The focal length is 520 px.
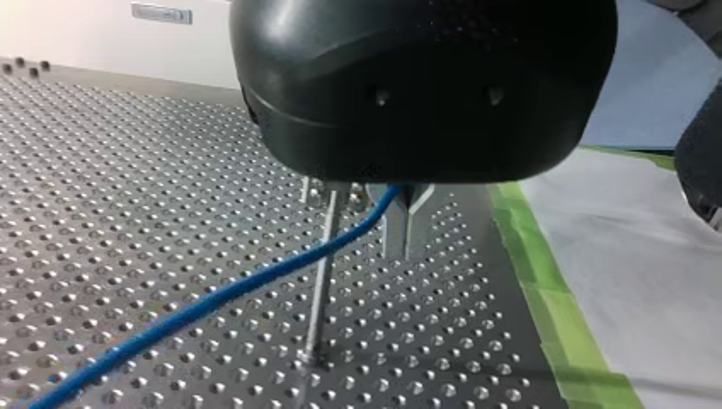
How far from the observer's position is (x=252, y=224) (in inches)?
16.49

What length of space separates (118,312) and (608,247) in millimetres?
422

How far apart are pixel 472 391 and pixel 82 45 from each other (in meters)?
1.098

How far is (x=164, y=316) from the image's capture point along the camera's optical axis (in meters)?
0.317

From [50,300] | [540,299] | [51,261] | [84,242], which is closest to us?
[50,300]

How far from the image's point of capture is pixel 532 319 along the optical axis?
1.220ft

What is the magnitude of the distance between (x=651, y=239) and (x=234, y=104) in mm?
494

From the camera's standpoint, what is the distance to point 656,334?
0.387 meters

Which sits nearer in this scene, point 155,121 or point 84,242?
point 84,242

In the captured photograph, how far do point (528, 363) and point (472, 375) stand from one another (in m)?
0.043

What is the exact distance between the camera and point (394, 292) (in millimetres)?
373

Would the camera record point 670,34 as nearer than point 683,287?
No

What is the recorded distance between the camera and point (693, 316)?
0.424m

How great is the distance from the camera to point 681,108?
823 millimetres

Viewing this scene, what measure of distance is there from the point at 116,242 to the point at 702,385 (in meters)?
0.415

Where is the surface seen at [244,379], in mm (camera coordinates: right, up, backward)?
(-68, -88, -287)

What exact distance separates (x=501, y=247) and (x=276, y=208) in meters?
0.198

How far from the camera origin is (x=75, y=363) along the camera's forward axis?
0.908ft

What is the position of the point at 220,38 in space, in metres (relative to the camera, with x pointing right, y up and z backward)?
(-0.300, 0.373, -1.064)

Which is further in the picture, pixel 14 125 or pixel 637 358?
pixel 14 125

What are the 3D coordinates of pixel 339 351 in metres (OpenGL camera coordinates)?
(-0.016, -0.080, -0.315)

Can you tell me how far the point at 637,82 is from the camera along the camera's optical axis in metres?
0.856

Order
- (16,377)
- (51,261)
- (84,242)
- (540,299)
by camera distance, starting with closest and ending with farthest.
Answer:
(16,377)
(51,261)
(84,242)
(540,299)
